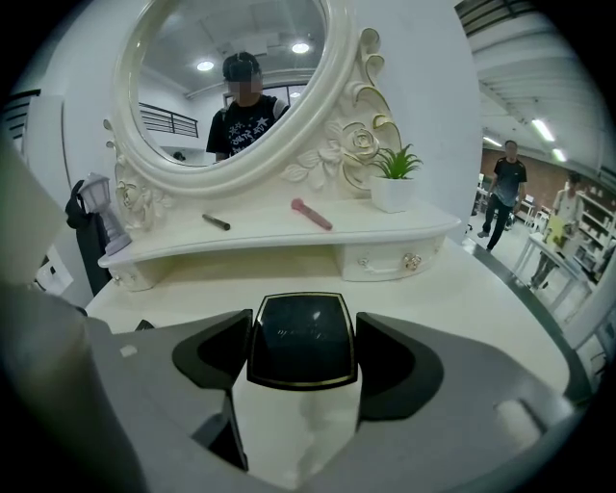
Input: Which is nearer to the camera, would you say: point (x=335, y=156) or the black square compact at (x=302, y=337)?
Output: the black square compact at (x=302, y=337)
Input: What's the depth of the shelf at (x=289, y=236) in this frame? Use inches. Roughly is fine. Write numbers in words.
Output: six inches
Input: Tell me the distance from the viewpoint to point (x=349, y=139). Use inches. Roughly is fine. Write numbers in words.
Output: eight inches
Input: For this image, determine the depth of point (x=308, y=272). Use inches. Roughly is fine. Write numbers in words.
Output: nine inches
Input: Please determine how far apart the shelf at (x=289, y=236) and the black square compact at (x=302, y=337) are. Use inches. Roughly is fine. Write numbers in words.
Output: four inches
